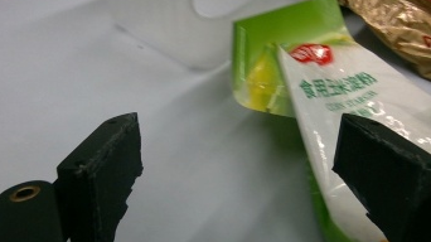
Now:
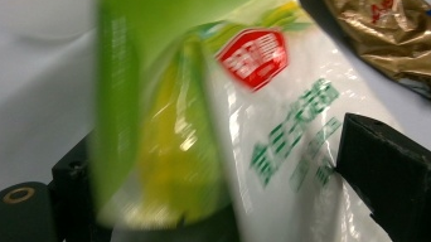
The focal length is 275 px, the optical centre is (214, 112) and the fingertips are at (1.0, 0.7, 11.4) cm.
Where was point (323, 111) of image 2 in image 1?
[363, 88]
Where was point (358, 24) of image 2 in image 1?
[412, 50]
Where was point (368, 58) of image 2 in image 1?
out of view
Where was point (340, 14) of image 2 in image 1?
[394, 45]
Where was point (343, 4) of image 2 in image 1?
[395, 38]
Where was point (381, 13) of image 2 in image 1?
out of view
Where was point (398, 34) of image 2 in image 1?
out of view
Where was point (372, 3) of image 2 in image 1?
[423, 34]
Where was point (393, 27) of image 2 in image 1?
out of view
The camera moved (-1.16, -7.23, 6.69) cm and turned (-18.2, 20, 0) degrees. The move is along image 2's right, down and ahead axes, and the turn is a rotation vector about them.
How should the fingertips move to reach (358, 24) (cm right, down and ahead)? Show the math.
Match in image 1: (412, 50)
Lens distortion: small
Without the rotation = (412, 50) rotated by (18.2, -20, 0) degrees = (305, -33)
Shift in y = -33 - 24 = -57 px
Pixels from centre = -33 - 112 = -145 px
Depth = (focal length * move down - pixels from centre * move ahead) / shift = (275 * (-7.23) - (-145) * 6.69) / (-57) = (-1988.25 - (-970.05)) / (-57) = -1018.2 / (-57) = 17.9 cm
Right of the camera = (x - centre x) * depth / focal length = (358 - 214) * 17.9 / 275 = 9.4 cm
Down from the camera = (y - centre y) * depth / focal length = (24 - 112) * 17.9 / 275 = -5.7 cm
Offset = (right, down, depth) - fingertips = (9.4, -5.7, 17.9) - (1.0, 0.7, 11.4) = (8.4, -6.4, 6.5) cm
Between the fingers? no
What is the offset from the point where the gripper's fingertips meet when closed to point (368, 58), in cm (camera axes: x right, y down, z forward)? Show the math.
Match in image 1: out of view, so can't triangulate
Estimated depth ≈ 19.2 cm
Right of the camera ≈ 10.9 cm
Down from the camera ≈ -3.8 cm
Offset = (right, down, depth) - fingertips = (10.9, -3.8, 19.2) - (1.0, 0.7, 11.4) = (9.9, -4.5, 7.8) cm
Between the fingers? no
